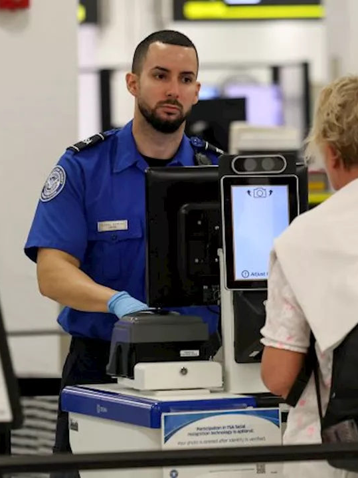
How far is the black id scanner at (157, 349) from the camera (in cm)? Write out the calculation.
Edges: (106, 369), (221, 369)
Actual size ~ 25.5 cm
Apparent size = 221 - 106 = 115 px
Focal length ~ 2740 px
Distance = focal length * actual size / apparent size = 2740 * 25.5 / 115 = 607.6 cm
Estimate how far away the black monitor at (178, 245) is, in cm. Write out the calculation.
Edges: (181, 167), (183, 307)
Actual size ~ 33.9 cm
Apparent size = sqrt((183 - 181)**2 + (307 - 167)**2) = 140 px
Distance = focal length * actual size / apparent size = 2740 * 33.9 / 140 = 663.5 cm
